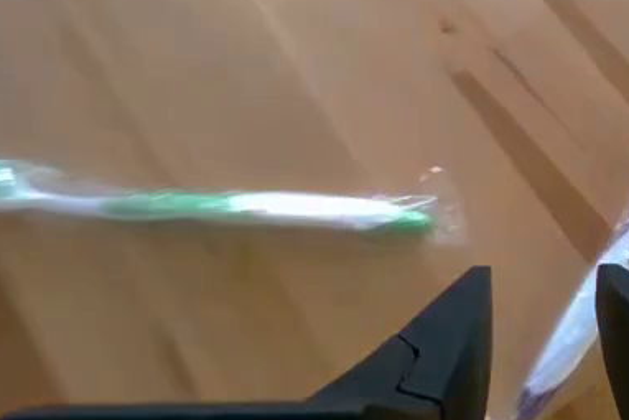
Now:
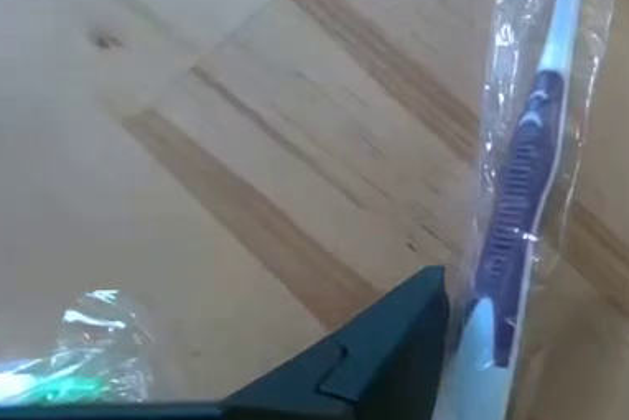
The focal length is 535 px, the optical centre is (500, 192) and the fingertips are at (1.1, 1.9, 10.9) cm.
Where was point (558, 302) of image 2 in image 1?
out of view
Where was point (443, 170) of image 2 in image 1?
out of view
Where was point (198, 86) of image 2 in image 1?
[495, 60]
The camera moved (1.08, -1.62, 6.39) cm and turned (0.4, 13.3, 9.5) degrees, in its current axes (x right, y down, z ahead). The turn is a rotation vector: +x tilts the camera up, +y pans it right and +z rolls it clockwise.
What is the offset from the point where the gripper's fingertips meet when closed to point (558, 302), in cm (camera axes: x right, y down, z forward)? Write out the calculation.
Same point in image 1: out of view, so can't triangulate
Depth ≈ 10.3 cm
Right of the camera = (x − centre x) × depth ÷ focal length = (558 − 500) × 10.3 ÷ 535 = 1.1 cm
Down from the camera = (y − centre y) × depth ÷ focal length = (302 − 192) × 10.3 ÷ 535 = 2.1 cm
From the fingertips = (right, down, depth) − fingertips = (1.1, 2.1, 10.3) − (1.1, 1.9, 10.9) = (0.0, 0.2, -0.6) cm
Is that point where the fingertips would close? yes
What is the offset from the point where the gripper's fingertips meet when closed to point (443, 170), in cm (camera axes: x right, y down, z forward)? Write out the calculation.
Same point in image 1: out of view, so can't triangulate
Depth ≈ 10.5 cm
Right of the camera = (x − centre x) × depth ÷ focal length = (443 − 500) × 10.5 ÷ 535 = -1.1 cm
Down from the camera = (y − centre y) × depth ÷ focal length = (170 − 192) × 10.5 ÷ 535 = -0.4 cm
From the fingertips = (right, down, depth) − fingertips = (-1.1, -0.4, 10.5) − (1.1, 1.9, 10.9) = (-2.2, -2.3, -0.4) cm
Is that point where the fingertips would close? no
